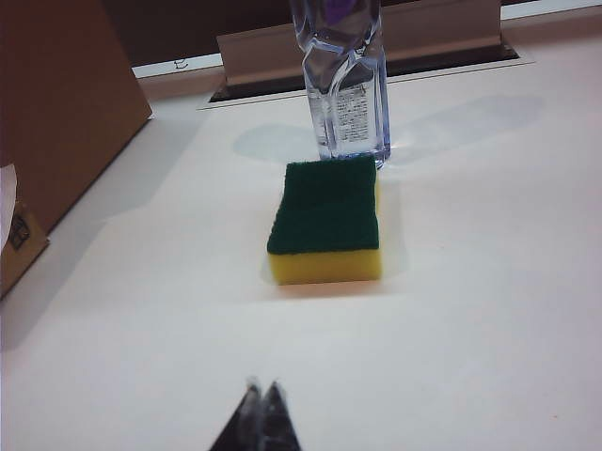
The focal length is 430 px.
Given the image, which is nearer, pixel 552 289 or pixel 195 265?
pixel 552 289

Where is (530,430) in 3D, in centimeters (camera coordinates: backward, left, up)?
(-18.3, -9.6, -8.8)

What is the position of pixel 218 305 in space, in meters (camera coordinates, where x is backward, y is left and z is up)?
(-0.273, 0.056, -0.052)

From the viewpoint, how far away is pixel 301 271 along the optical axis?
0.879 ft

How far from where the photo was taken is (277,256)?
0.863ft

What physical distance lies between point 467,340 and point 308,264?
9.9 centimetres

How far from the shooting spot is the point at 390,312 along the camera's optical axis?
24.4 centimetres

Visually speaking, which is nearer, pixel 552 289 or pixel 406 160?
pixel 552 289

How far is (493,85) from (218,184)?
0.29 m

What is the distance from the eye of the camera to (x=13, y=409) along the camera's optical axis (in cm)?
24.3

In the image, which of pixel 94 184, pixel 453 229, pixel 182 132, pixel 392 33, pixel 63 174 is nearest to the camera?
pixel 453 229

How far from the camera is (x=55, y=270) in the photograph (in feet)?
1.11

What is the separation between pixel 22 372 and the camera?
0.26m

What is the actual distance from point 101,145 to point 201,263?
0.737ft

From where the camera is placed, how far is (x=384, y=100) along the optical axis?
334 millimetres

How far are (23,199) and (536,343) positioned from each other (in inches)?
14.91

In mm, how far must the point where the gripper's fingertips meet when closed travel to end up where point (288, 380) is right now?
135

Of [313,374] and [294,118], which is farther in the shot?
[294,118]

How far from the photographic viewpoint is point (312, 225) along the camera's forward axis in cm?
27.4

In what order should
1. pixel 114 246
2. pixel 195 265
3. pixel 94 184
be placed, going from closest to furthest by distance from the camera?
pixel 195 265 → pixel 114 246 → pixel 94 184

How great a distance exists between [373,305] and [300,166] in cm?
12.8

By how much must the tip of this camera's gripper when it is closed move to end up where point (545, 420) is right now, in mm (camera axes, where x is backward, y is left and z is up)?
(-89, -112, -47)

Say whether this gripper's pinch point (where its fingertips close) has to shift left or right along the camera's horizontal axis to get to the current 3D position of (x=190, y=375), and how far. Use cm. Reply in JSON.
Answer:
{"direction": "left", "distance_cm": 5.5}

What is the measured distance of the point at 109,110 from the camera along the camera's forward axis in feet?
1.52

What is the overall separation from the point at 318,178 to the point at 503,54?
0.33 meters

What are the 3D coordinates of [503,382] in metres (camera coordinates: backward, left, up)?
(-0.201, -0.092, -0.074)

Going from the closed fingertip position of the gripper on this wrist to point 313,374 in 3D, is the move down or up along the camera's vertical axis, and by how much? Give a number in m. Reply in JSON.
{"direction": "down", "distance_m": 0.041}
